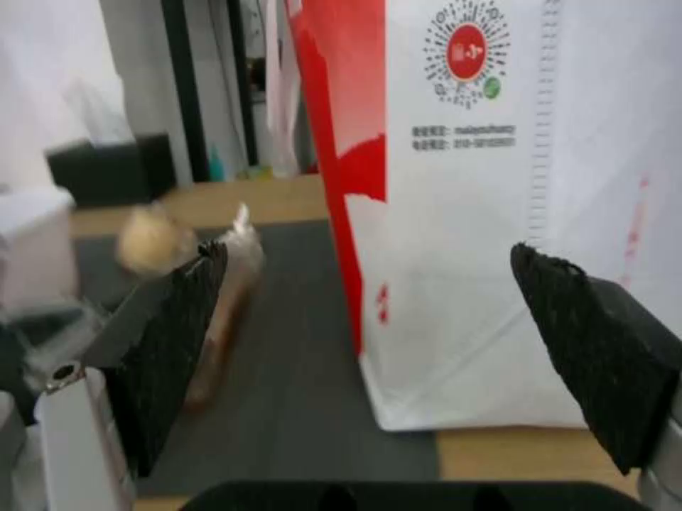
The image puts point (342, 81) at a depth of 22.1 centimeters.
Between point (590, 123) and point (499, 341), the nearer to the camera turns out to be point (590, 123).
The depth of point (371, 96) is 20.9 centimeters.
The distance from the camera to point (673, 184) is 19.2 centimeters.
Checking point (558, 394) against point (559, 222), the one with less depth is point (559, 222).
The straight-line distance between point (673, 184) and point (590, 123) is 5.5 centimeters.
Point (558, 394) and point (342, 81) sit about 22.6 centimeters from each other.
